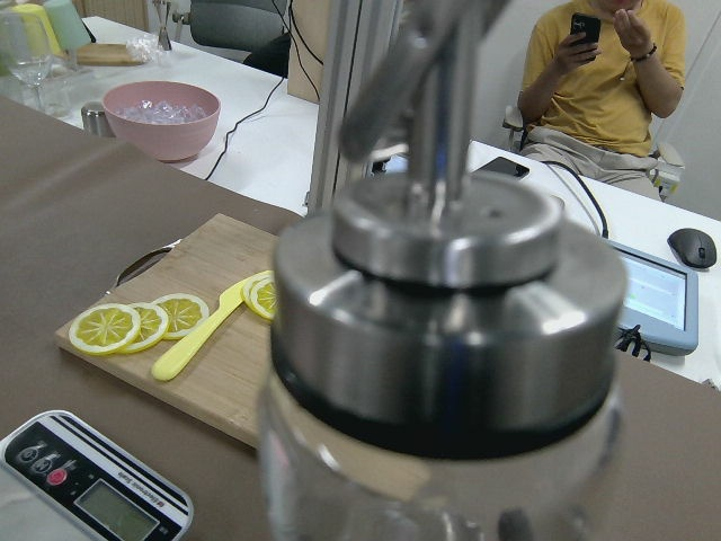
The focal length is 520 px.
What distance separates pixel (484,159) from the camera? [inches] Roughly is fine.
45
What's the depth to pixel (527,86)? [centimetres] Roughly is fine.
177
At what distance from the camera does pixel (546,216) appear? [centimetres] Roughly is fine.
24
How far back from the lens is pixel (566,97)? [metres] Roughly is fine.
1.70
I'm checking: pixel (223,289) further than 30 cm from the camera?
Yes
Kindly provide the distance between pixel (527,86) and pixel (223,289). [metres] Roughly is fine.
1.57
